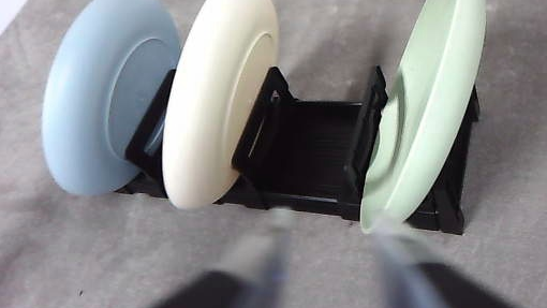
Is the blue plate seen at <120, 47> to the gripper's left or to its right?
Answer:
Left
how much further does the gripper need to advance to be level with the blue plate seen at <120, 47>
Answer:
Around 288 millimeters
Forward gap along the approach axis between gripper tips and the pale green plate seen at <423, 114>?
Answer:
Around 128 millimeters
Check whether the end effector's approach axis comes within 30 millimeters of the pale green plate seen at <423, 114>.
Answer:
Nope
